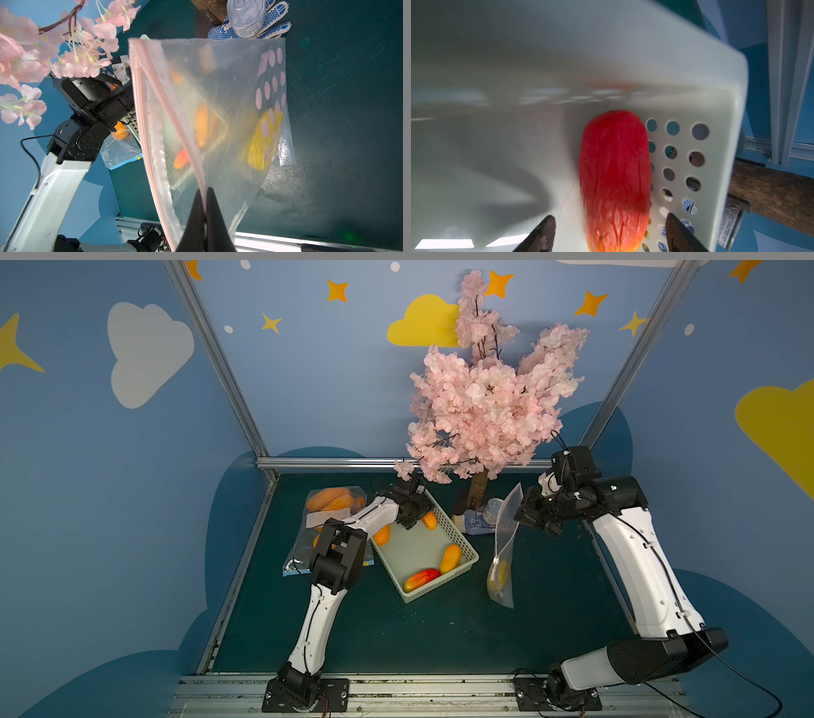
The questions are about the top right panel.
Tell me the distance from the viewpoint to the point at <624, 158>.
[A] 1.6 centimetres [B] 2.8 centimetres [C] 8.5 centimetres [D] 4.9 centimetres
C
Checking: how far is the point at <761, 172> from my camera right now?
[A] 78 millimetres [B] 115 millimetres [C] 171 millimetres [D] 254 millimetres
C
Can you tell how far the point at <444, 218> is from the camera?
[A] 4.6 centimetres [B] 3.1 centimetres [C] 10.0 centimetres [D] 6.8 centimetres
D
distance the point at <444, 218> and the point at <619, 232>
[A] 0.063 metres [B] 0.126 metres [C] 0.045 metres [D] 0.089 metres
D
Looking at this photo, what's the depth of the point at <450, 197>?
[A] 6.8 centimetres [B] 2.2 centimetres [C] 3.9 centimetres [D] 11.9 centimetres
A
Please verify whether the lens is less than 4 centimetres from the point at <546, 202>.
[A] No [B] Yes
A
